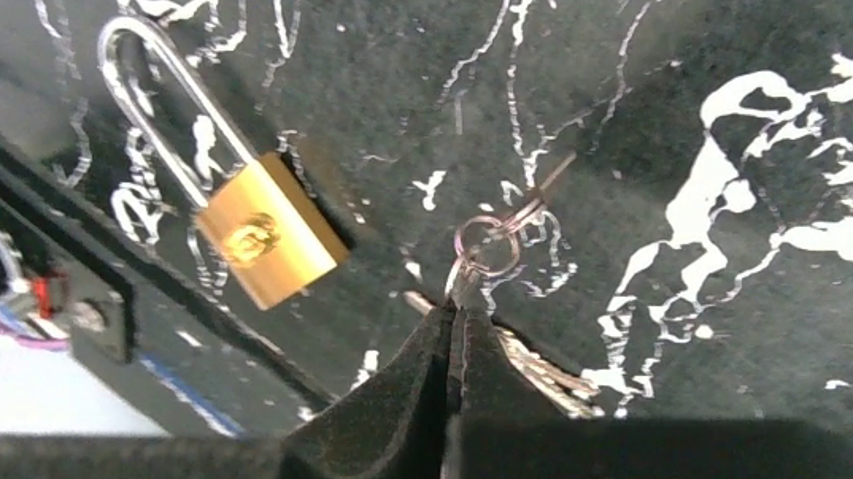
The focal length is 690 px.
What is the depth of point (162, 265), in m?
0.322
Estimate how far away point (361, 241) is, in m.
0.245
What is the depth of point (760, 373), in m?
0.190
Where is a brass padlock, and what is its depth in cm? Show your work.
Pixel: (261, 221)
Edge pixels: (110, 21), (307, 283)
Size in pixels = √((307 - 110)² + (283 - 21)²) = 328 px
Physical size ≈ 11.5 cm
Distance = focal length × physical size / size in pixels = 690 × 11.5 / 328 = 24.2 cm
